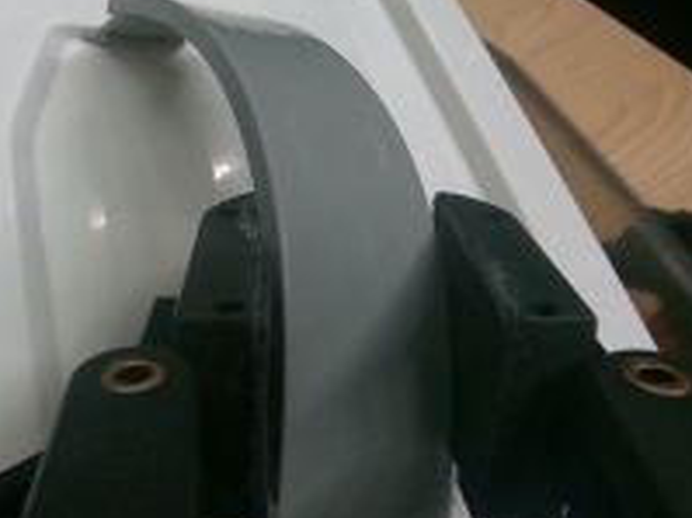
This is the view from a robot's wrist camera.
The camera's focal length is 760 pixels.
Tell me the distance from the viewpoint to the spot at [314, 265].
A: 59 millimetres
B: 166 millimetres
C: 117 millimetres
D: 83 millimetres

D: 83 millimetres

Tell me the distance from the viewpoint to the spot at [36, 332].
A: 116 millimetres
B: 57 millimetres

A: 116 millimetres

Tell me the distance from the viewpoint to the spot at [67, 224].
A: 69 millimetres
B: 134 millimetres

B: 134 millimetres

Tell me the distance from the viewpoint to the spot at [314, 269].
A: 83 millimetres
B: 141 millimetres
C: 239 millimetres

A: 83 millimetres

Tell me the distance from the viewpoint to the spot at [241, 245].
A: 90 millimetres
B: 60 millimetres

A: 90 millimetres

